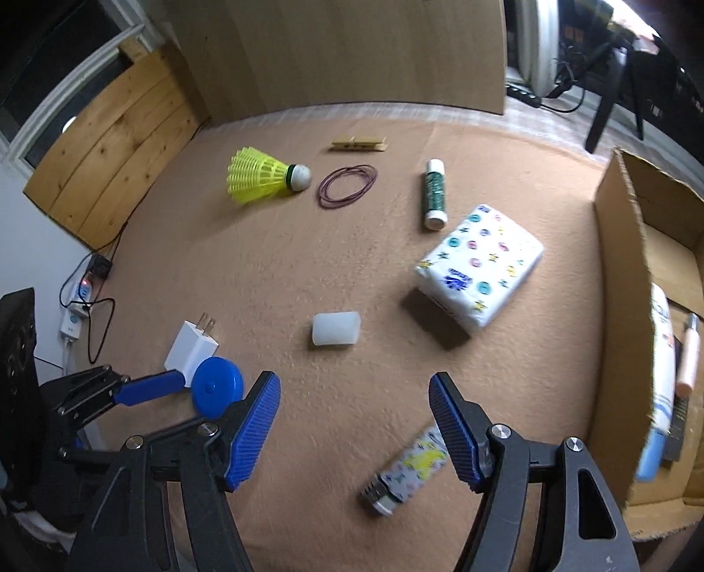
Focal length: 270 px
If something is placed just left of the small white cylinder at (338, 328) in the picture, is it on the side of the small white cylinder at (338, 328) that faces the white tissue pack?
no
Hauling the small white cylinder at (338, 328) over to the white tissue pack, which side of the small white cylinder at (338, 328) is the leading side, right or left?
right
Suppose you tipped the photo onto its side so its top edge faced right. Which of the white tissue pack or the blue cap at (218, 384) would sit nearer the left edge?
the blue cap
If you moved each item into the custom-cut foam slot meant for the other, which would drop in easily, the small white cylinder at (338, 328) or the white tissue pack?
the small white cylinder
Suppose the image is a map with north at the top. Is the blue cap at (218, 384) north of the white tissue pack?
no
